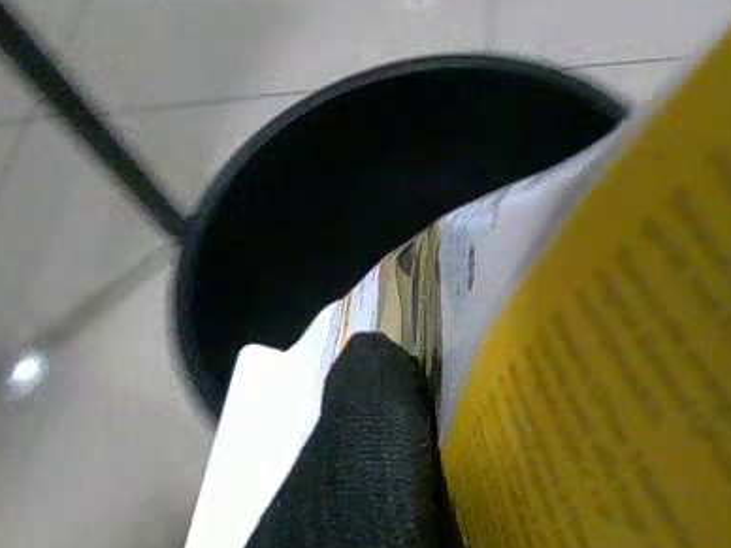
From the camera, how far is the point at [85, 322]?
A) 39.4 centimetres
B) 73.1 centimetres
B) 73.1 centimetres
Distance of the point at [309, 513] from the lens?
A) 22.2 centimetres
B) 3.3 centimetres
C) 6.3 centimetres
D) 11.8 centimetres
C) 6.3 centimetres
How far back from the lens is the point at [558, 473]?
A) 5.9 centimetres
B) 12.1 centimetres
A) 5.9 centimetres
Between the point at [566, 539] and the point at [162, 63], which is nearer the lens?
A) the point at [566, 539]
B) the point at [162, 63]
A) the point at [566, 539]
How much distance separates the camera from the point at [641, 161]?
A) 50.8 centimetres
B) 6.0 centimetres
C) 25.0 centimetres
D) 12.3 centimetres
B) 6.0 centimetres
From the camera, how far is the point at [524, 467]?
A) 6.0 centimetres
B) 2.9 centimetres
A) 6.0 centimetres
